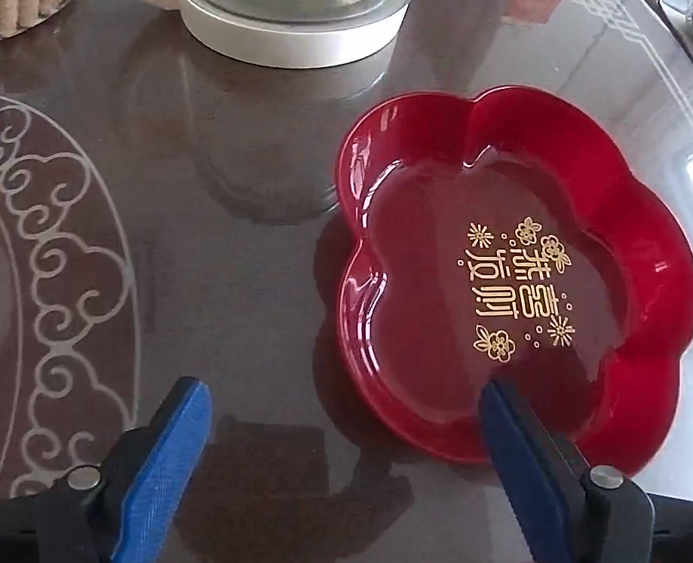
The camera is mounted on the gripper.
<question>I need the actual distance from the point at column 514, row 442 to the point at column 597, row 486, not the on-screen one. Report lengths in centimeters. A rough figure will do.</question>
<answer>It comes to 2 cm.</answer>
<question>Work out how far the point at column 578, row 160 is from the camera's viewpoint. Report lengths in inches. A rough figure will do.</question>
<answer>Roughly 8 in from the viewpoint.</answer>
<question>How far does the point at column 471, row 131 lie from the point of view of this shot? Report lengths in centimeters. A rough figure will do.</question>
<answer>Roughly 20 cm from the viewpoint.</answer>
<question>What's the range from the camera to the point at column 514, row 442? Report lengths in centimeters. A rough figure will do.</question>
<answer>Around 9 cm.</answer>
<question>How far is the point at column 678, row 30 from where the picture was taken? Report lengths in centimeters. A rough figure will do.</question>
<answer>49 cm.</answer>
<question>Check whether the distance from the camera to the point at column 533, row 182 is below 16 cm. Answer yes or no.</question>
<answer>No</answer>
